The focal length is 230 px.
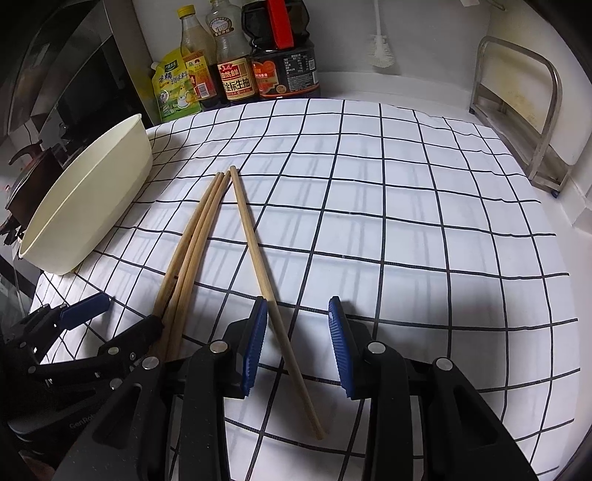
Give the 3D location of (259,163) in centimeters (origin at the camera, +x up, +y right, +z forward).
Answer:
(9.3, -3.9, 22.2)

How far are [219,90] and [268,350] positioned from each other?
435 mm

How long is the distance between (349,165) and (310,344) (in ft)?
0.525

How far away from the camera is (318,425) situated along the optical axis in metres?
0.092

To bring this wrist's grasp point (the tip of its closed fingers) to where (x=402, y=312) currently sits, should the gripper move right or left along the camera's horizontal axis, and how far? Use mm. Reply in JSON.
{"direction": "right", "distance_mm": 60}

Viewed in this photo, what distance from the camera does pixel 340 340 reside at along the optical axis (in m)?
0.091

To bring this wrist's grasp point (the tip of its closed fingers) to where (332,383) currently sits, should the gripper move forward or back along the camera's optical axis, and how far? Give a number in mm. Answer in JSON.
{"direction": "back", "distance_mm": 23}

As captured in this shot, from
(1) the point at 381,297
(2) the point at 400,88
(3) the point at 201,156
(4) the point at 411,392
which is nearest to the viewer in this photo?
(4) the point at 411,392

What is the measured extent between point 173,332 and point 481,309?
20.4cm

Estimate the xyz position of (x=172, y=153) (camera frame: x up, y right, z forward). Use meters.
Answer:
(0.152, -0.192, 0.287)

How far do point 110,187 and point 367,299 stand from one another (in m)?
0.271

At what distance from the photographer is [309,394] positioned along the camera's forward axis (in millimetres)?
104

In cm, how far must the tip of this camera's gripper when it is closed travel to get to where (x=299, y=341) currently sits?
1.6

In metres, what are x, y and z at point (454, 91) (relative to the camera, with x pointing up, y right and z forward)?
(0.295, 0.287, 0.259)

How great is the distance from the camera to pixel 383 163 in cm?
19.5

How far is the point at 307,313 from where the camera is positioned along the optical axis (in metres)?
0.130

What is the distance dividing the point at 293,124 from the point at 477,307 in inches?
10.64

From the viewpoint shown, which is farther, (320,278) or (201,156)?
(201,156)

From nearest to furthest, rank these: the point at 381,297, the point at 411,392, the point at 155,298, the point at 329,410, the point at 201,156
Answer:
the point at 411,392 < the point at 329,410 < the point at 381,297 < the point at 155,298 < the point at 201,156

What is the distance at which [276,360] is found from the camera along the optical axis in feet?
0.385

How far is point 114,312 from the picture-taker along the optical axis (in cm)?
14.7

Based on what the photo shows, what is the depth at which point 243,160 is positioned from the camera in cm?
23.1

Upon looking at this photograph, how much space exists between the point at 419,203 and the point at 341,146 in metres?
0.105

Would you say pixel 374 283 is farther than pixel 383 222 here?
No

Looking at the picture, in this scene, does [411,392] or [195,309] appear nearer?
[411,392]

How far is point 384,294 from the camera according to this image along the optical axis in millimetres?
129

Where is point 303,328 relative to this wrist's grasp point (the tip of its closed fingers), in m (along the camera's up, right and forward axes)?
(-0.007, 0.002, -0.004)
